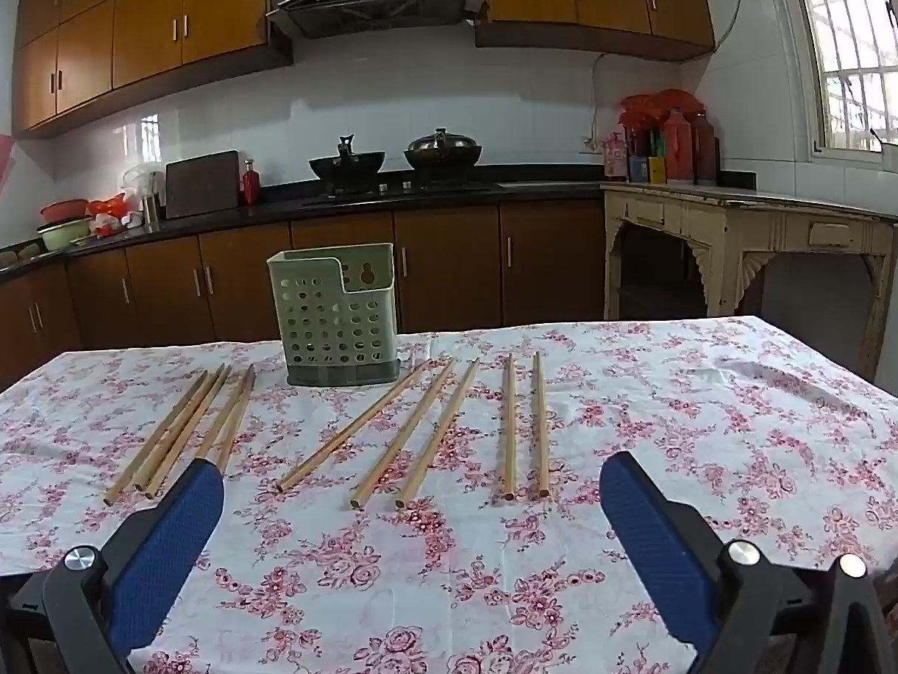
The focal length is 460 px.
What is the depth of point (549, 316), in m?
1.69
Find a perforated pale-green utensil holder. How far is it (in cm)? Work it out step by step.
Pixel: (333, 294)
Edges: (279, 320), (395, 312)
Span in pixels = sqrt((395 - 279)^2 + (320 - 312)^2) = 116 px
Actual span: about 12.6 cm
Distance = focal length * actual span / span in pixels = 460 * 12.6 / 116 = 50.0 cm
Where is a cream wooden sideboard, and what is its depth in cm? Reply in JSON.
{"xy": [734, 231], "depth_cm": 77.4}
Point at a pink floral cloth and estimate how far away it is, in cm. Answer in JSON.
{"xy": [464, 626], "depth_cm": 20.2}
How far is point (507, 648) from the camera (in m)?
0.19
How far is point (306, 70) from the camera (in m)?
1.89
